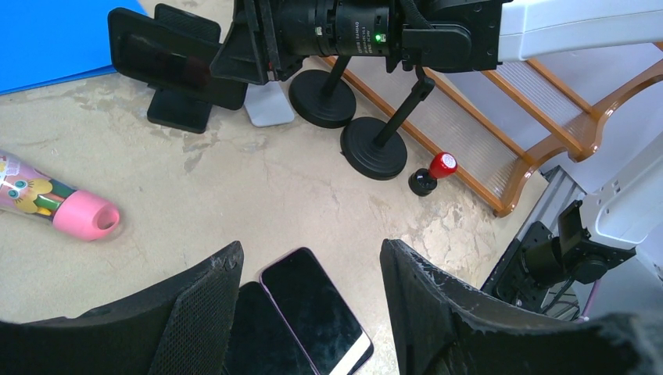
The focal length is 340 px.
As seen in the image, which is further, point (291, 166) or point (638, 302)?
point (638, 302)

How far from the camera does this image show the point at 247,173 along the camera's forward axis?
43.1 centimetres

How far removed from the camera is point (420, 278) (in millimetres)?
100

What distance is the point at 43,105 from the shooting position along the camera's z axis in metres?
0.37

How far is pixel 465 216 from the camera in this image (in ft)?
1.79

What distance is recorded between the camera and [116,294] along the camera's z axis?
0.32m

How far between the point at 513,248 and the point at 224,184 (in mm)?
457

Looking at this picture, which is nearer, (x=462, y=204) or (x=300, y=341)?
(x=300, y=341)

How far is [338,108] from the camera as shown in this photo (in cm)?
53.1

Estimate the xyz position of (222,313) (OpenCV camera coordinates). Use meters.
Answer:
(-0.039, 0.043, 0.116)

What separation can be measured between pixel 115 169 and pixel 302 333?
0.27m

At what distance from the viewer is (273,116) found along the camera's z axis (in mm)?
482

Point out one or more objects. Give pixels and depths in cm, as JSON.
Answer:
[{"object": "phone", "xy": [168, 58], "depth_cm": 36.9}]

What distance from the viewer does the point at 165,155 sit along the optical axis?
15.75 inches

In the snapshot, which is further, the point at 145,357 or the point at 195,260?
the point at 195,260

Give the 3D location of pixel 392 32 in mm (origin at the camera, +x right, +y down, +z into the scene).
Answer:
(46, -131, 276)

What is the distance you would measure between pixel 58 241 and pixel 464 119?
656mm

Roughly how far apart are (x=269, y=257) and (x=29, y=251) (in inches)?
8.76
